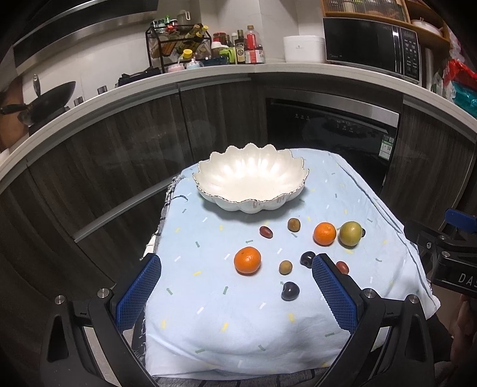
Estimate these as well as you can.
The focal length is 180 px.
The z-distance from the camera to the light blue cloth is 23 centimetres.
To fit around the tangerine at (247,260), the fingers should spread 4 centimetres.
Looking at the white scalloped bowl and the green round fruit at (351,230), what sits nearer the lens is the green round fruit.
